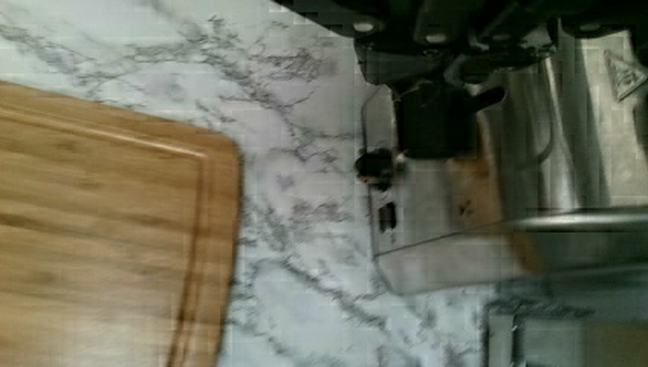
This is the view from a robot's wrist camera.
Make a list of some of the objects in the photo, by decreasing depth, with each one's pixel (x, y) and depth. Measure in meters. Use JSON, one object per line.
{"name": "wooden cutting board", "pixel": [118, 227], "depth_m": 0.293}
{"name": "silver metal toaster", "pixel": [555, 179], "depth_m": 0.189}

